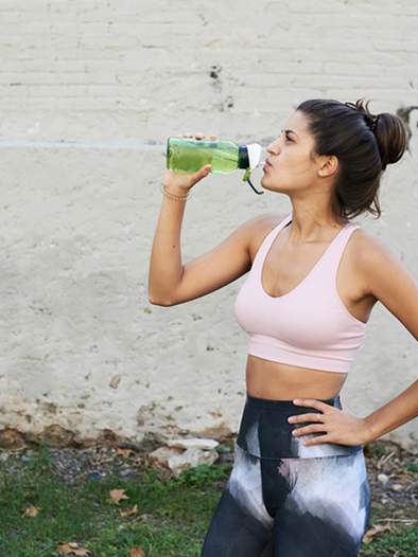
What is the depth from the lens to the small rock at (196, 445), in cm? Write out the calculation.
Edges: (166, 442), (219, 445)
Actual size across the view ≈ 28.2 cm
Apparent size = √((219 − 166)² + (445 − 442)²) = 53 px
Focal length ≈ 1110 px
Distance = focal length × actual size ÷ apparent size = 1110 × 28.2 ÷ 53 = 590.6 cm
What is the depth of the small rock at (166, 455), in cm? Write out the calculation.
Edges: (150, 452), (177, 457)
Actual size across the view ≈ 14.5 cm
Apparent size = √((177 − 150)² + (457 − 452)²) = 27 px
Distance = focal length × actual size ÷ apparent size = 1110 × 14.5 ÷ 27 = 596.1 cm
